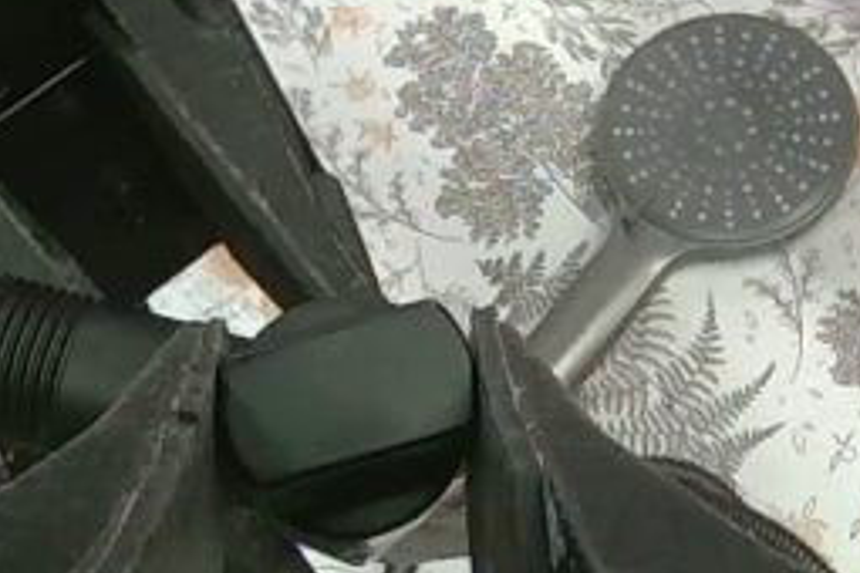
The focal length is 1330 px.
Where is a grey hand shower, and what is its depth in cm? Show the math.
Pixel: (723, 126)
Endpoints: (607, 90), (720, 262)
Apparent size = sqrt((720 - 607)^2 + (262 - 90)^2) = 206 px
Real size ≈ 9.9 cm
Depth = focal length * real size / apparent size = 1330 * 9.9 / 206 = 63.9 cm
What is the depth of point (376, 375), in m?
0.13
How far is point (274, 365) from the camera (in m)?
0.13
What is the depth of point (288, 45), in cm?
72.6
